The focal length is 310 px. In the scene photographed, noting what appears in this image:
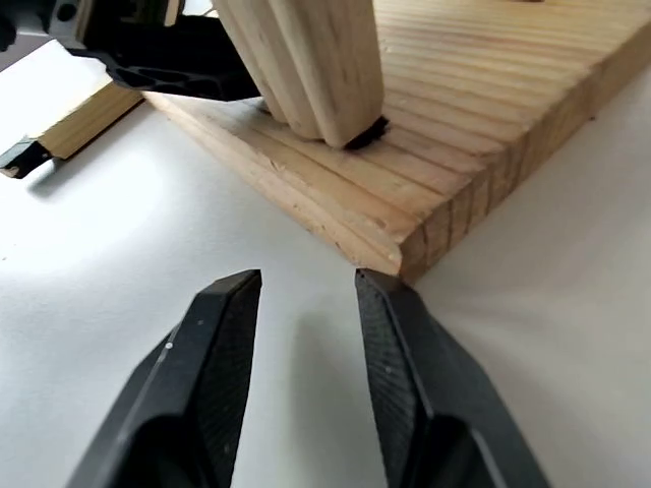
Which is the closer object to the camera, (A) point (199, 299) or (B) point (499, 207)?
(A) point (199, 299)

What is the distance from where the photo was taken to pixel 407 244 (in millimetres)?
90

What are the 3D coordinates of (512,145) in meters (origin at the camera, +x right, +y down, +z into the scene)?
(0.062, -0.037, 0.099)

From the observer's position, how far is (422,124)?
0.114 meters

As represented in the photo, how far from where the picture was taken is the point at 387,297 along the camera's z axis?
2.80 inches

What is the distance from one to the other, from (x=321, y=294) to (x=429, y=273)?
1.59 inches

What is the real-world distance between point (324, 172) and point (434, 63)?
77 mm

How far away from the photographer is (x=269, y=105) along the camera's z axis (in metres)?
0.131

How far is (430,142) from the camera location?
10.7 centimetres

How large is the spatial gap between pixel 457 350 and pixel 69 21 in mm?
178

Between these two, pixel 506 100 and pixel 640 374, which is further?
pixel 506 100

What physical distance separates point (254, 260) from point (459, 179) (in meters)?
0.087

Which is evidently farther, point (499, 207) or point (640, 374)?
point (499, 207)

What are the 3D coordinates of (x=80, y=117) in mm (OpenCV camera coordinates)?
(-188, -114, 244)

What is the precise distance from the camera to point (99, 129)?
0.256m

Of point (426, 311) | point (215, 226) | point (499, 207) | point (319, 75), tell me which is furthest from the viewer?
point (215, 226)

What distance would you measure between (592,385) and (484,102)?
0.319ft

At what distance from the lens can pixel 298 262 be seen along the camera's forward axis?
0.130m

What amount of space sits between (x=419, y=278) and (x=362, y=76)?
0.070 meters

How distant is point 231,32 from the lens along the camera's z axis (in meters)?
0.107

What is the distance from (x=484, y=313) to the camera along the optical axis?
100mm

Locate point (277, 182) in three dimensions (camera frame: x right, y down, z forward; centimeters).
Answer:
(-1.9, -3.5, 13.7)

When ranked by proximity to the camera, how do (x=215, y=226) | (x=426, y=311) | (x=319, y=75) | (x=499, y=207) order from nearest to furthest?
(x=426, y=311)
(x=319, y=75)
(x=499, y=207)
(x=215, y=226)
